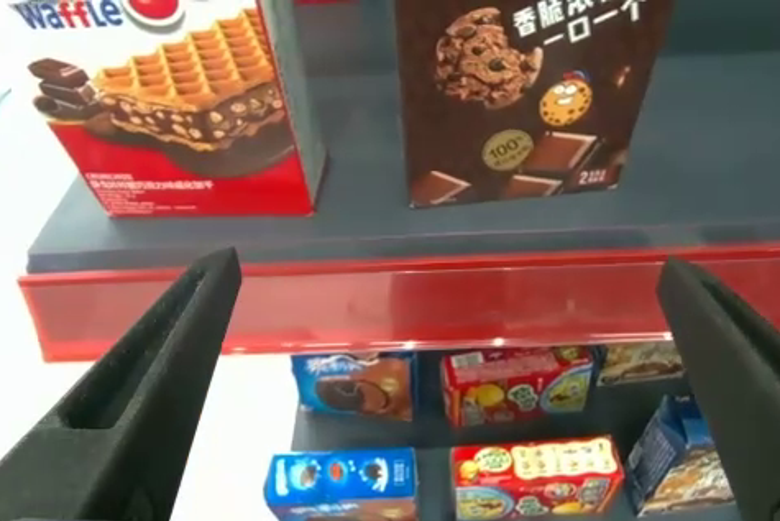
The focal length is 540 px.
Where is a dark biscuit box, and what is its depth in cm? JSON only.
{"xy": [524, 71], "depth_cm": 16.9}
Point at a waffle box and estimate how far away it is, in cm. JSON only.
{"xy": [163, 81], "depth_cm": 18.0}
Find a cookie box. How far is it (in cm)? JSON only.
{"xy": [527, 479], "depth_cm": 43.7}
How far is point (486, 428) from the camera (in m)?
0.538
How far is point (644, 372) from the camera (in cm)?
54.3
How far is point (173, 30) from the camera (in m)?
0.166
